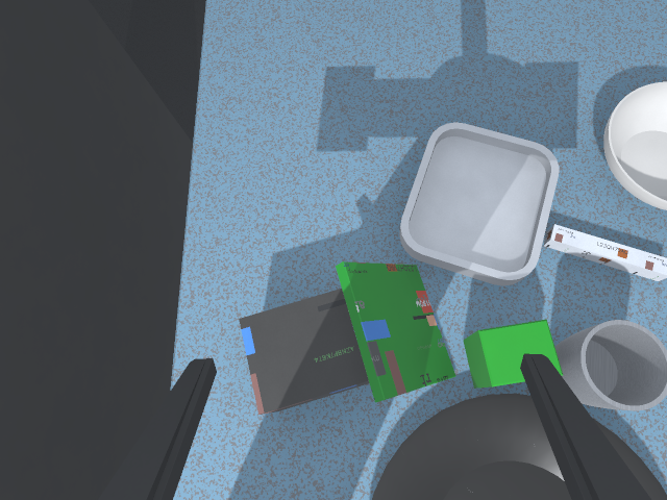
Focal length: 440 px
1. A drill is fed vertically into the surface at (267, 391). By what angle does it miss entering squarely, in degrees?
0
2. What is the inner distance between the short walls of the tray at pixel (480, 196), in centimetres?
9.5
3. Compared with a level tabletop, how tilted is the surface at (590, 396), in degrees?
89
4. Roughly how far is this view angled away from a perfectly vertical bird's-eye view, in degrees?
19
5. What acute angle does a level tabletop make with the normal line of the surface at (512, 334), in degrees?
90
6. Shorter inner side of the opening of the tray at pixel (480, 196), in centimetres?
8.1
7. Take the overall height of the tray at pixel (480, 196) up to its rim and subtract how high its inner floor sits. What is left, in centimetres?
1.0
